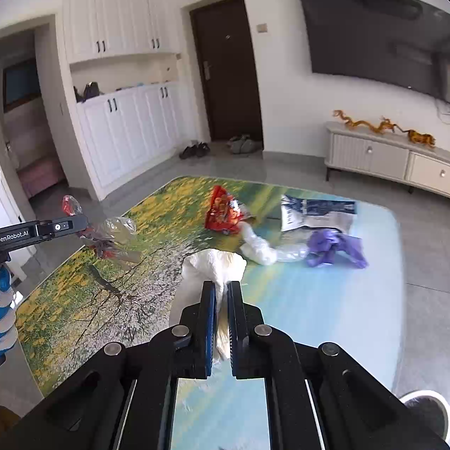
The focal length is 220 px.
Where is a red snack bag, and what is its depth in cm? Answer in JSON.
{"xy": [221, 212], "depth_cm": 37.1}
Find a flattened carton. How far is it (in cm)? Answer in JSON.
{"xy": [315, 215], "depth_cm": 32.0}
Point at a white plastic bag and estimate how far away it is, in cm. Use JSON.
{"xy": [264, 247], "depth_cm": 28.9}
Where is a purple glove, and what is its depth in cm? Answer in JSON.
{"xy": [334, 247], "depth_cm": 26.8}
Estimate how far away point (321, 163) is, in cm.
164.0
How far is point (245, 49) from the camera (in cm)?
179.7
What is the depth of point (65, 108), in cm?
125.6
